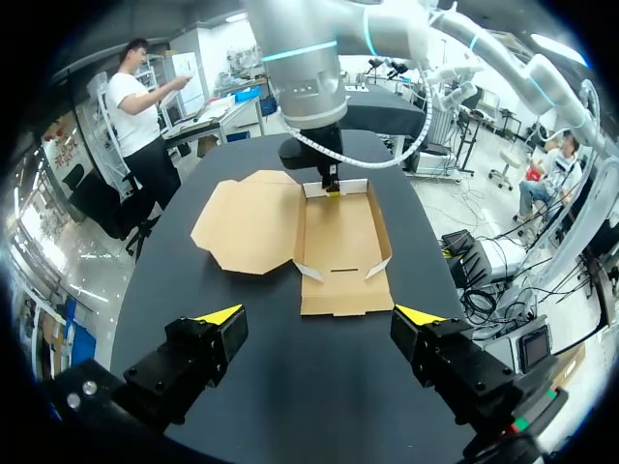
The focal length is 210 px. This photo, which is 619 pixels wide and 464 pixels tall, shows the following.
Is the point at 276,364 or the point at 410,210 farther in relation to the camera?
the point at 410,210

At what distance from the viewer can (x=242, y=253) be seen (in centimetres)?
29.4

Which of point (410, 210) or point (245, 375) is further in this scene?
point (410, 210)

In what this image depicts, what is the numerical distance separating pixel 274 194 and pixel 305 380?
1.086 feet

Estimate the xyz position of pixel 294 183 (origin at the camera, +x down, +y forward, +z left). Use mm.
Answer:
(-122, 429, 52)

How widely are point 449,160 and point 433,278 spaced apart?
170.2 cm

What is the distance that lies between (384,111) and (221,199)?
1112 mm

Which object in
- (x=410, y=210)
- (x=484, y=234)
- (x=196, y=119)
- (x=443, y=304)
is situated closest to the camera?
(x=443, y=304)

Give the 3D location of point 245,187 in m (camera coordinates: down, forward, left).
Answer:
(-0.106, 0.386, 0.149)

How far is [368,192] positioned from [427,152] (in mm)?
1457

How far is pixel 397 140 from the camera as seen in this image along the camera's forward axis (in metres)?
1.24

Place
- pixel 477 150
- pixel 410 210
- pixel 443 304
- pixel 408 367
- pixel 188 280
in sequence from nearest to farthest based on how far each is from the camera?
pixel 408 367, pixel 443 304, pixel 188 280, pixel 410 210, pixel 477 150

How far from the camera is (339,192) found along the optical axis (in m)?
0.45

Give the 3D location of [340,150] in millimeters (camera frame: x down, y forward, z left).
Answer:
(-136, 290, -34)

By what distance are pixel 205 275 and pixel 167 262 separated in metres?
0.13

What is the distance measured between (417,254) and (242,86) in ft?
14.66

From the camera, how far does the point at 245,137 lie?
75.47 inches

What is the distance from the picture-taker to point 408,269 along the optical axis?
0.33 m

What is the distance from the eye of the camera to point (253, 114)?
2947 mm

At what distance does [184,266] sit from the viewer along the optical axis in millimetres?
355

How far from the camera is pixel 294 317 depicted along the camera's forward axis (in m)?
0.29

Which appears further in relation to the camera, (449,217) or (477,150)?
(477,150)

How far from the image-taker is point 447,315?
26.3cm
